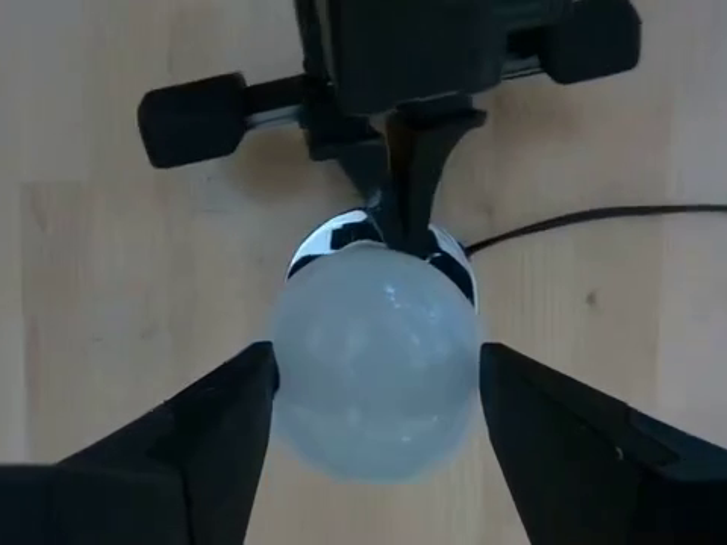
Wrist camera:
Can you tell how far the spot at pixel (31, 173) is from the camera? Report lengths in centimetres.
Around 26.0 centimetres.
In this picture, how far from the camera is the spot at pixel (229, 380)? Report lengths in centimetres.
The depth is 8.3 centimetres.
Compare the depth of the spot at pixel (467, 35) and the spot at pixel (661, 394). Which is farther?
The spot at pixel (661, 394) is farther.
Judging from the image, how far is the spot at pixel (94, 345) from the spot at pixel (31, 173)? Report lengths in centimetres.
Looks like 10.3 centimetres.
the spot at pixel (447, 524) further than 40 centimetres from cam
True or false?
False.
